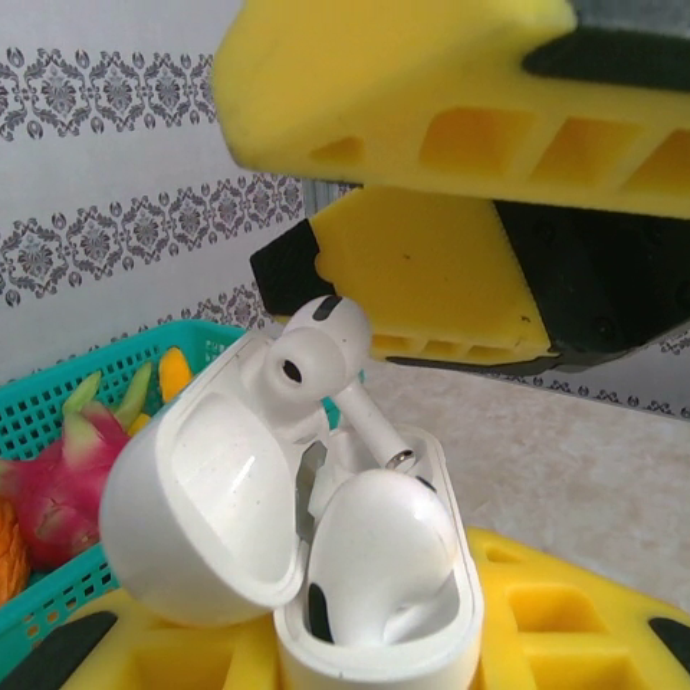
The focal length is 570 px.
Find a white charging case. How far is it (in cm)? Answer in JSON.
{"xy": [203, 545], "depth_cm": 5.8}
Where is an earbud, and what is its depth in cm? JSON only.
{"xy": [384, 542], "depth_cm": 6.5}
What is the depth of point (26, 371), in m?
0.513
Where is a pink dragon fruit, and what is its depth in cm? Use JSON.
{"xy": [52, 489], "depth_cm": 38.0}
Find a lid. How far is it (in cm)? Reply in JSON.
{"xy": [200, 506], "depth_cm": 6.1}
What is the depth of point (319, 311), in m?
0.091
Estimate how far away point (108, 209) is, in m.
0.554
